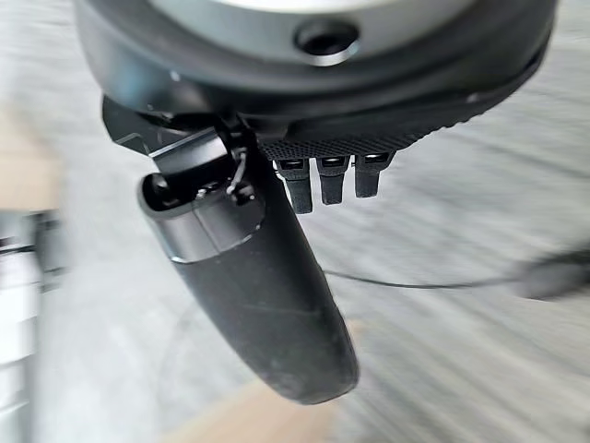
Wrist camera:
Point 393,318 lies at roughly 24.9 inches from the camera.
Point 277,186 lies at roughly 2.5 inches from the camera.
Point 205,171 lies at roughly 2.3 inches from the camera.
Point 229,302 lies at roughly 2.5 inches from the camera.
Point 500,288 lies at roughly 20.4 inches from the camera.
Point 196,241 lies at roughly 2.2 inches from the camera.
